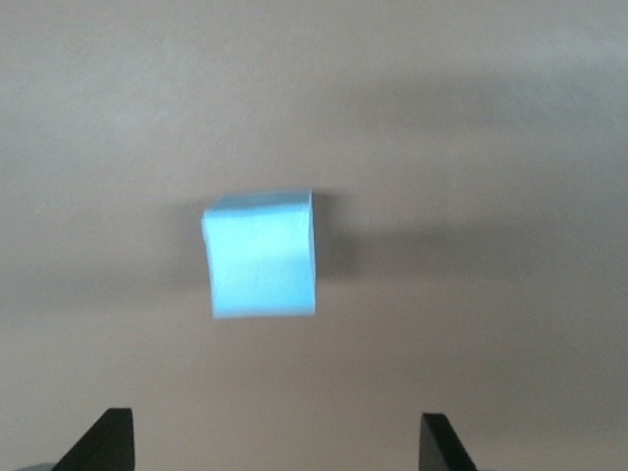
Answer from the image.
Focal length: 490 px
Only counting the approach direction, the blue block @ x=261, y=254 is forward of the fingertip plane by 11.0 centimetres.
